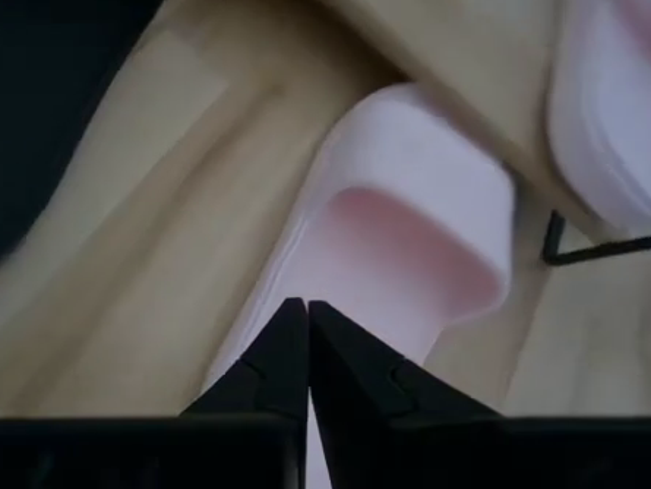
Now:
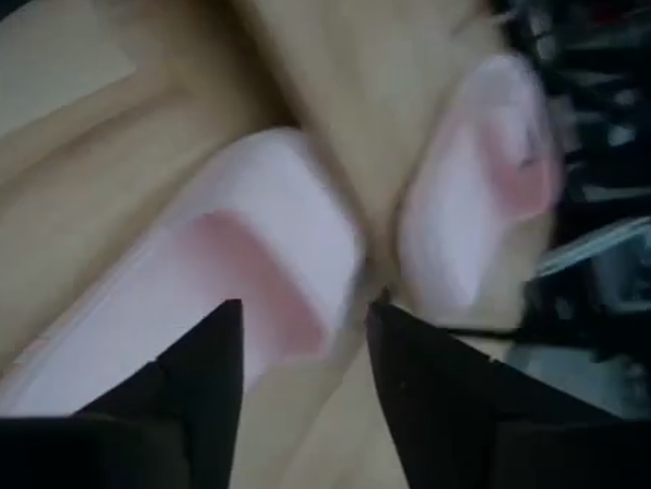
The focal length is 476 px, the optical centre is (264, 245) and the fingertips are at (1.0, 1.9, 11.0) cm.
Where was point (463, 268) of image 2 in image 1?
[643, 167]
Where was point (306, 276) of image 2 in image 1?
[460, 228]
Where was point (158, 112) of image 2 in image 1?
[263, 114]
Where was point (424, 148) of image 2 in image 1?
[554, 46]
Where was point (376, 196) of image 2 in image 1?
[513, 119]
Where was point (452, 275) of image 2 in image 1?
[631, 178]
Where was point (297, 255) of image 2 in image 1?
[444, 206]
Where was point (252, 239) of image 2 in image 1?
[394, 203]
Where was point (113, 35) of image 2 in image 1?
[201, 61]
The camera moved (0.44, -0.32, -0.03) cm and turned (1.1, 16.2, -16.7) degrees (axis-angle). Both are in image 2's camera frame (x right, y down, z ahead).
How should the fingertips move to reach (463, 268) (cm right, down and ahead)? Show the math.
Match in image 1: (643, 167)
Lens distortion: small
Corrected for the turn = (643, 167) rotated by (-1.1, -16.2, 16.7) degrees = (464, 265)
Disparity in y = 265 - 268 = -3 px, too small to triangulate
Depth: about 29.4 cm
Right of the camera = (x - centre x) * depth / focal length = (463 - 264) * 29.4 / 476 = 12.3 cm
Down from the camera = (y - centre y) * depth / focal length = (268 - 245) * 29.4 / 476 = 1.4 cm
From the fingertips = (right, down, depth) - fingertips = (12.3, 1.4, 29.4) - (1.0, 1.9, 11.0) = (11.3, -0.5, 18.4) cm
Would the fingertips close on that exact spot? no
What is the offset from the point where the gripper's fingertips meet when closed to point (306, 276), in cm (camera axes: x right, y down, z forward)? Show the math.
Match in image 1: (460, 228)
Lens distortion: small
Corrected for the turn = (460, 228) rotated by (-1.1, -16.2, 16.7) degrees = (313, 272)
Disparity in x = 313 - 306 = 7 px, too small to triangulate
Depth: about 22.3 cm
Right of the camera = (x - centre x) * depth / focal length = (306 - 264) * 22.3 / 476 = 2.0 cm
Down from the camera = (y - centre y) * depth / focal length = (276 - 245) * 22.3 / 476 = 1.5 cm
From the fingertips = (right, down, depth) - fingertips = (2.0, 1.5, 22.3) - (1.0, 1.9, 11.0) = (1.0, -0.4, 11.3) cm
Would the fingertips close on that exact spot? no
